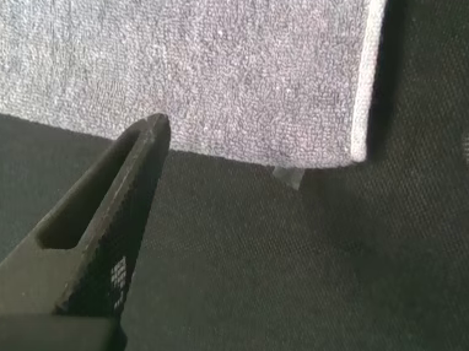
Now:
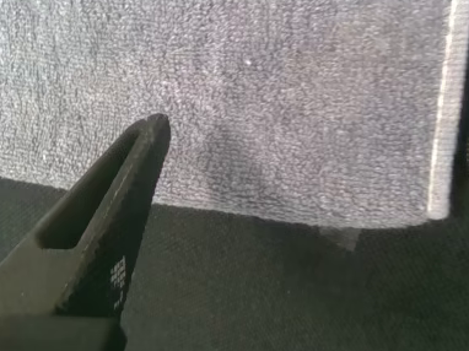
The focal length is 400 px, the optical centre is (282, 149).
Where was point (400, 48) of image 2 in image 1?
[334, 27]
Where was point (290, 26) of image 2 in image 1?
[254, 6]
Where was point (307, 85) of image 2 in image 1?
[265, 53]
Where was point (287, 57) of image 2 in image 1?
[251, 30]
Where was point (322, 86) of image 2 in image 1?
[276, 54]
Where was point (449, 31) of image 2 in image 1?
[368, 16]
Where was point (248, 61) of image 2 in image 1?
[221, 32]
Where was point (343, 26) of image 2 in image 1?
[294, 8]
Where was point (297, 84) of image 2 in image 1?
[258, 52]
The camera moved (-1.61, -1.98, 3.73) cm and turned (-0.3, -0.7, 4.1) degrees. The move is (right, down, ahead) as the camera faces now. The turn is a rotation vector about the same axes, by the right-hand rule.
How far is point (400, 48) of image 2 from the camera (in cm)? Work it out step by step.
In image 1: (334, 27)
Lens distortion: small
Corrected for the turn = (334, 27) rotated by (0.3, 0.7, -4.1) degrees = (330, 21)
Parallax in x = 330 - 400 = -70 px
Pixels from centre = 330 - 282 = 48 px
Depth = (focal length * move right - pixels from centre * move ahead) / parallax = (400 * (-1.61) - 48 * 3.73) / (-70) = (-644 - 179.04) / (-70) = -823.04 / (-70) = 11.8 cm
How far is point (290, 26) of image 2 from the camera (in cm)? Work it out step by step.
In image 1: (254, 6)
Lens distortion: small
Corrected for the turn = (254, 6) rotated by (0.3, 0.7, -4.1) degrees = (249, 6)
Parallax in x = 249 - 290 = -41 px
Pixels from centre = 249 - 282 = -33 px
Depth = (focal length * move right - pixels from centre * move ahead) / parallax = (400 * (-1.61) - (-33) * 3.73) / (-41) = (-644 - (-123.09)) / (-41) = -520.91 / (-41) = 12.7 cm
